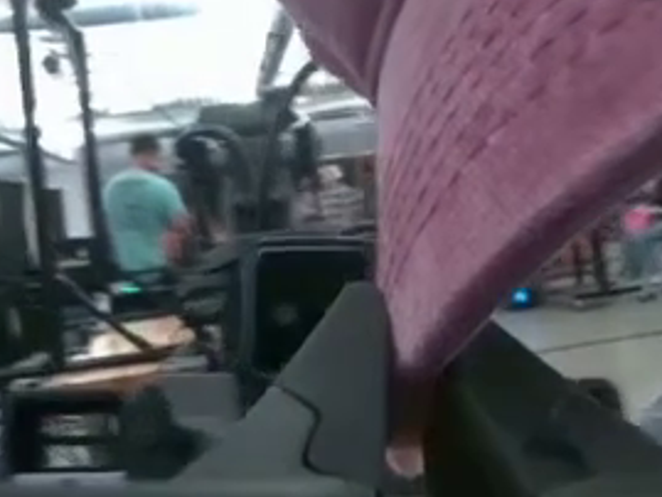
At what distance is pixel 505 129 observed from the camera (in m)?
0.083

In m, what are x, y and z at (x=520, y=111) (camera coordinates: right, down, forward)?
(0.020, -0.014, 0.082)

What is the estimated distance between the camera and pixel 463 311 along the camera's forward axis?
8.4cm

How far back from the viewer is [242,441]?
2.62 inches

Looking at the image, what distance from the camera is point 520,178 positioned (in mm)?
80

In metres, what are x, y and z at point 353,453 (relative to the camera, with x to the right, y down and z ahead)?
(0.002, 0.016, 0.065)

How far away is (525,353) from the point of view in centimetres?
8.5

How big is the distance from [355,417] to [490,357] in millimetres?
20

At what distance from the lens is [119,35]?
14.892 ft

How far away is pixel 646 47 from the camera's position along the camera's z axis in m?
0.073

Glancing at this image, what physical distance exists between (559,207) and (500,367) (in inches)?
0.68

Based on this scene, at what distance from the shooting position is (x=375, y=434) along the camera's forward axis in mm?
69

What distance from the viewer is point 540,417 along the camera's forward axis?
71 mm

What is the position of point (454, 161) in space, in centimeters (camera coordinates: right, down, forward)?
(1.4, -1.0, 8.9)
